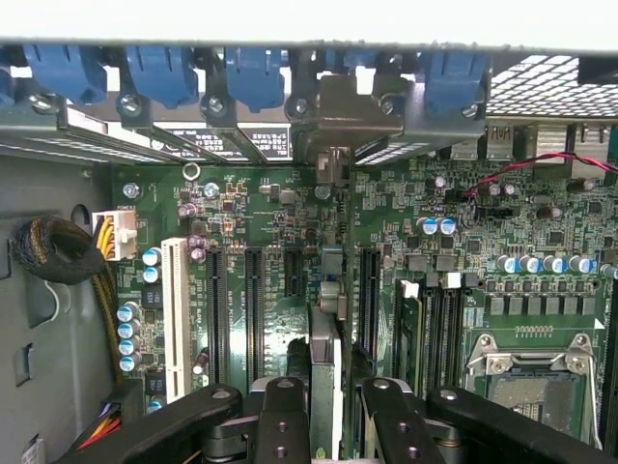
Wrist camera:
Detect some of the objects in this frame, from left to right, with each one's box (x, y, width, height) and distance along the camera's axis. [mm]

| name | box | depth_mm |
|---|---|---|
| blue plastic clip | [23, 45, 84, 60] | 77 |
| white power connector | [92, 210, 45, 51] | 185 |
| silver blue capacitor | [117, 302, 22, 20] | 200 |
| silver blue capacitor | [117, 319, 24, 20] | 201 |
| silver blue capacitor | [119, 335, 21, 21] | 201 |
| silver blue capacitor | [120, 352, 22, 20] | 201 |
| blue plastic clip | [126, 45, 72, 64] | 78 |
| silver blue capacitor | [143, 266, 18, 17] | 197 |
| white PCI slot | [161, 238, 30, 165] | 192 |
| black expansion slot | [205, 248, 24, 136] | 203 |
| blue plastic clip | [225, 47, 59, 66] | 79 |
| black expansion slot | [244, 247, 21, 145] | 205 |
| black expansion slot | [284, 248, 20, 49] | 204 |
| black expansion slot | [359, 248, 22, 113] | 204 |
| silver blue capacitor | [416, 218, 22, 18] | 200 |
| blue plastic clip | [419, 52, 71, 62] | 79 |
| silver blue capacitor | [437, 218, 20, 18] | 199 |
| silver blue capacitor | [519, 255, 23, 19] | 205 |
| silver blue capacitor | [569, 255, 25, 19] | 205 |

